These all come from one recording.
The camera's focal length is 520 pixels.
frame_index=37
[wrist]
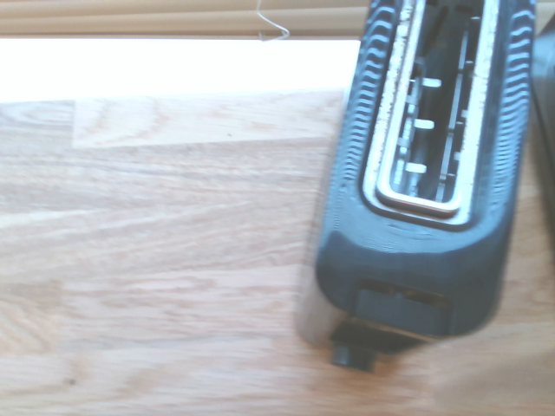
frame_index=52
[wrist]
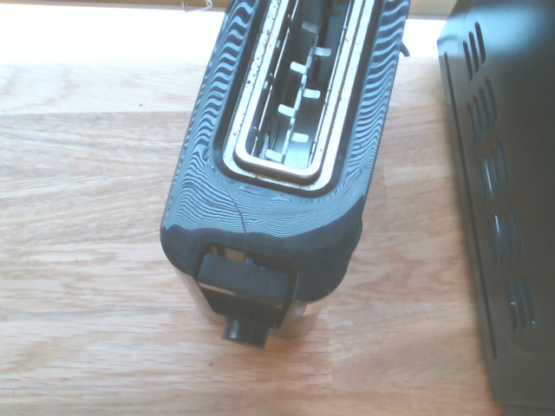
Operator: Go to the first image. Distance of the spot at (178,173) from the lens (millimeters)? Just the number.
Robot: 393
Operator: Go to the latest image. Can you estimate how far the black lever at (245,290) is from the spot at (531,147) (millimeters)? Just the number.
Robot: 172
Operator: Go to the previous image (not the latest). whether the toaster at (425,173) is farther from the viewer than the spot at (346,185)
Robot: yes
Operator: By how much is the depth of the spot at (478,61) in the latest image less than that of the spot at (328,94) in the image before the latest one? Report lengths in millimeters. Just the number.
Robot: 82
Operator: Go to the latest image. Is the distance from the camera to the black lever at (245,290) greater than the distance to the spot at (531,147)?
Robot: no
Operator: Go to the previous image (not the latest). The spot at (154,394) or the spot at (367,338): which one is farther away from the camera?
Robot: spot at (154,394)
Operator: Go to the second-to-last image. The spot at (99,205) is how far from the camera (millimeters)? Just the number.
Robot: 384
